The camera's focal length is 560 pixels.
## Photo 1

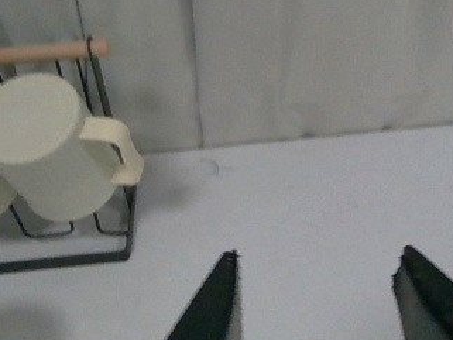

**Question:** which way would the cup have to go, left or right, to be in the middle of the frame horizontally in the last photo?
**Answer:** right

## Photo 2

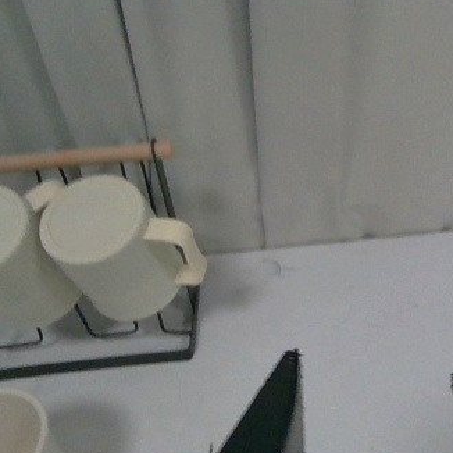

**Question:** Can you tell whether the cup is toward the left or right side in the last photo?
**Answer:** left

